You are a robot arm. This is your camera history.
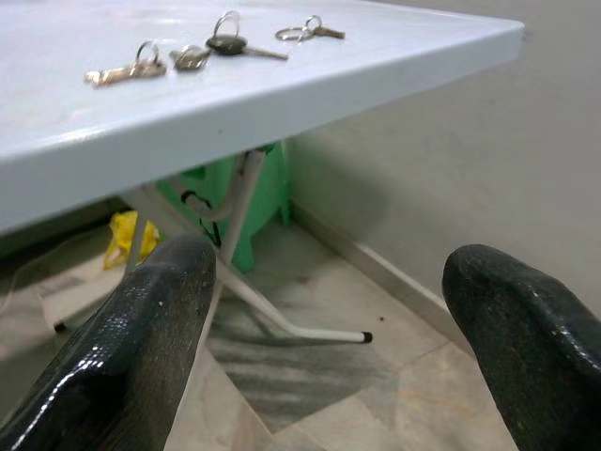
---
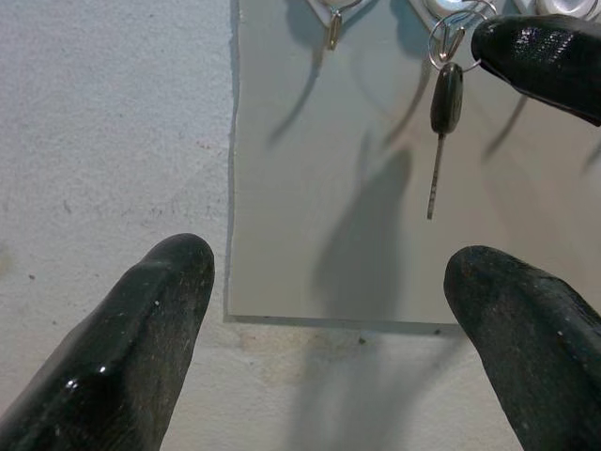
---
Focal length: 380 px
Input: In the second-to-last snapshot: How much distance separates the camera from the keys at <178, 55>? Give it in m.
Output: 0.325
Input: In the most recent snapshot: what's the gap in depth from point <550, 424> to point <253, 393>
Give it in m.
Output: 0.189
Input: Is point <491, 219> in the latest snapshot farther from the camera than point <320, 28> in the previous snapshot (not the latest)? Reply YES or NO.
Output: NO.
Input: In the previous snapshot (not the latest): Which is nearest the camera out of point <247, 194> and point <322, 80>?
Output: point <322, 80>
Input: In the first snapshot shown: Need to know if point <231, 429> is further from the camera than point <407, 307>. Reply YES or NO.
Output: NO.
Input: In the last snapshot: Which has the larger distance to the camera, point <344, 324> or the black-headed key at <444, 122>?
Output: point <344, 324>
